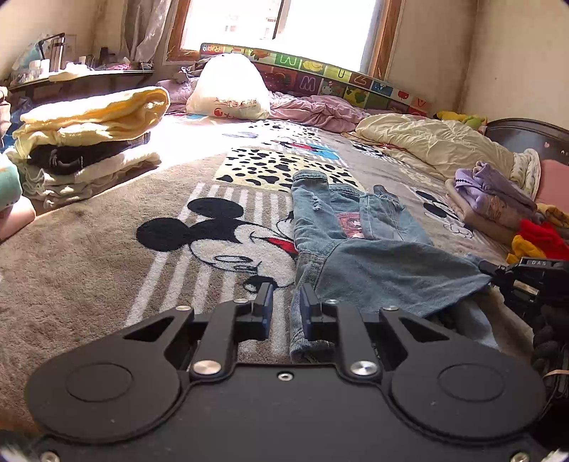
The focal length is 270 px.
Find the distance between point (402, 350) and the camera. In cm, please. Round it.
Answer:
7
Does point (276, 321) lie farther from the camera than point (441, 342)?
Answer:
yes
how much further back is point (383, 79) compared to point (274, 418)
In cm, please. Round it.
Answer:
155
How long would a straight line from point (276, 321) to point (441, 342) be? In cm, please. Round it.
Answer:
16
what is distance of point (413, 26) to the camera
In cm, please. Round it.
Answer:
135
